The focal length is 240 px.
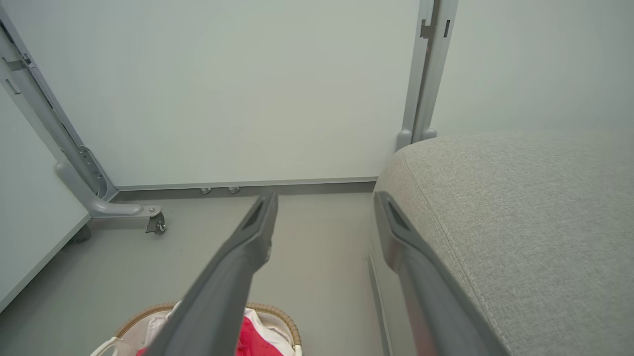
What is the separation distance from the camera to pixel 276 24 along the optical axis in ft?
1.78

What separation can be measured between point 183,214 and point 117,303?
29.9 centimetres

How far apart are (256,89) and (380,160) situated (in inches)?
15.93

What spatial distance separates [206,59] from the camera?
1.915 ft

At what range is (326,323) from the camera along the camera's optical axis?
0.50 m

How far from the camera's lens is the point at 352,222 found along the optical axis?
71.7 centimetres

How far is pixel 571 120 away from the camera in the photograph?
2.125ft

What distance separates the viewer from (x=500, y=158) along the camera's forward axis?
323mm

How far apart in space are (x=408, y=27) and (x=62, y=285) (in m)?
1.08

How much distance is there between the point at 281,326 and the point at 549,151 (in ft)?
1.52

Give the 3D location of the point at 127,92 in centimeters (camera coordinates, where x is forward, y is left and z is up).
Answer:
(62.9, 50.1, 22.5)

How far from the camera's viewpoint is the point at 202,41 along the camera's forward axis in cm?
56.2

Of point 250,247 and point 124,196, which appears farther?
point 124,196

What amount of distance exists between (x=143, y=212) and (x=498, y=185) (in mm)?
845

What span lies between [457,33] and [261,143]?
0.56 meters

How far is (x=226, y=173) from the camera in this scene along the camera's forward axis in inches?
30.44

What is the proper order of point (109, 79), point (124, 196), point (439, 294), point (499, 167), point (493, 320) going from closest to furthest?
point (439, 294), point (493, 320), point (499, 167), point (109, 79), point (124, 196)

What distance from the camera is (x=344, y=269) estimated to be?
0.59m

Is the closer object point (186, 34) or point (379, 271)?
point (379, 271)

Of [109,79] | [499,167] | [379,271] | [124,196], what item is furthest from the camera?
[124,196]

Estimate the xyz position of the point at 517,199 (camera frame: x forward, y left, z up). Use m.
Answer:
(0.262, -0.222, -0.024)

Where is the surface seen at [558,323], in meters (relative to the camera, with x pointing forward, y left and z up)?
(0.168, -0.179, -0.108)

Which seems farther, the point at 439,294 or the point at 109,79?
the point at 109,79
